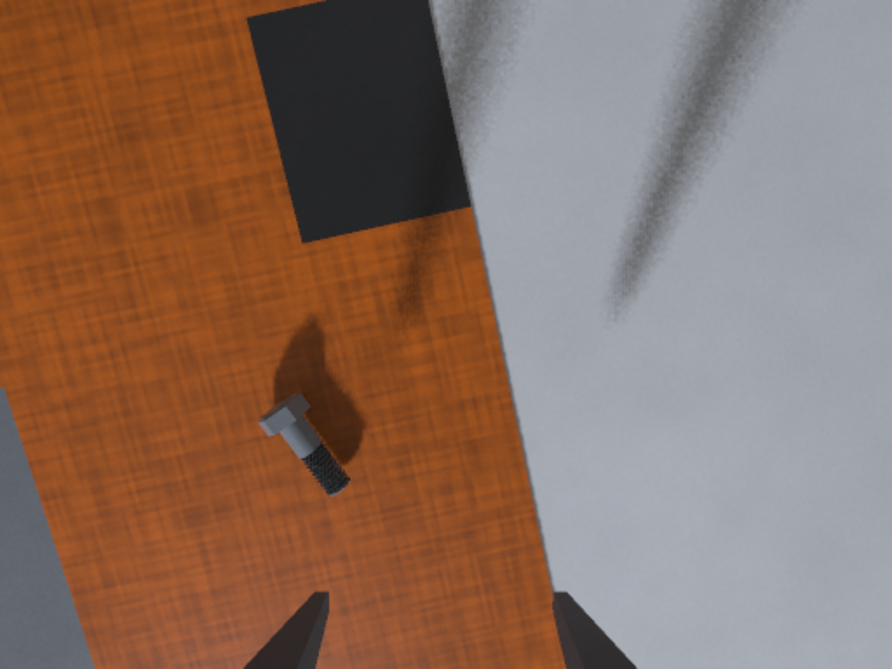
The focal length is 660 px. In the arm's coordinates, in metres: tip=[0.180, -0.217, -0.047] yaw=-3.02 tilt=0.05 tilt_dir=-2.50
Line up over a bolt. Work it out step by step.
Bolt: at (305, 441)
Going straight down, the gripper lands at: (436, 534)
Error right in the picture: about -0.027 m
Error up in the picture: about 0.023 m
Picture right, in the arm's axes = (cos(yaw), sin(yaw)) = (cos(-3.02), sin(-3.02)) = (-0.993, -0.121)
Picture up, in the arm's axes = (-sin(yaw), cos(yaw)) = (0.121, -0.993)
Move = error right * picture right + error up * picture up = -0.027 * (-0.993, -0.121) + 0.023 * (0.121, -0.993) = (0.030, -0.020) m
Target = tip + move = (0.180, -0.217) + (0.030, -0.020) = (0.210, -0.237) m
Length of the move = sqrt(0.030^2 + (-0.020)^2) = 0.036 m
Lined up already (within 0.02 m)? 0.036 >= 0.02, so no
